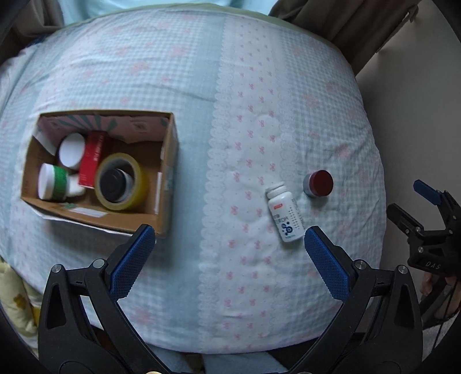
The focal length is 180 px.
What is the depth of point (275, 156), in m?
0.35
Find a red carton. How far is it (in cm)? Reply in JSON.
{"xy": [96, 146], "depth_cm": 25.0}
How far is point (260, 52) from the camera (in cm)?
40.0
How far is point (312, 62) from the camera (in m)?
0.43
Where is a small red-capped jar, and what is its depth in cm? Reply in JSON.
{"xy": [317, 185], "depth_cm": 31.3}
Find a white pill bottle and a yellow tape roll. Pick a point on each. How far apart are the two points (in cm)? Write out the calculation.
White pill bottle: at (284, 208), depth ≈ 29.0 cm
Yellow tape roll: at (117, 160), depth ≈ 25.7 cm
Difference across the image ≈ 29.4 cm
Depth difference = 29.0 - 25.7 = 3.3 cm
Straight-line distance = √(difference across the image² + depth difference²) = √(29.4² + 3.3²) = 29.6 cm
